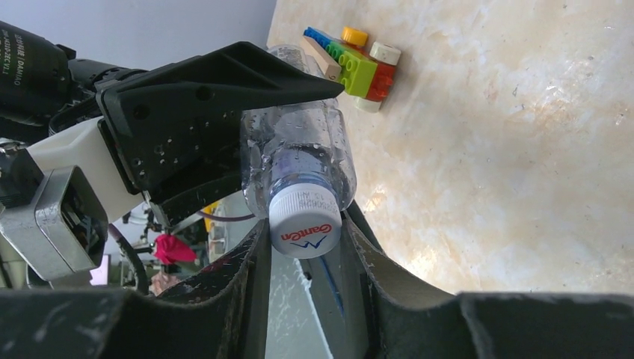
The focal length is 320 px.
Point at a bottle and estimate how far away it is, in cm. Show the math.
Location: (297, 167)
Endpoints: (243, 189), (354, 173)
Span in pixels = √((354 - 243)² + (189 - 173)²) = 112 px
Physical span ≈ 5.5 cm
Depth = focal length · physical span / span in pixels = 320 · 5.5 / 112 = 15.7 cm
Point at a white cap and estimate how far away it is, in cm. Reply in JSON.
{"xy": [304, 217], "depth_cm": 13.0}
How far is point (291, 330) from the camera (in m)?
0.48
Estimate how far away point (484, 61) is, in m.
0.22
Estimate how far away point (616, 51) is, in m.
0.16
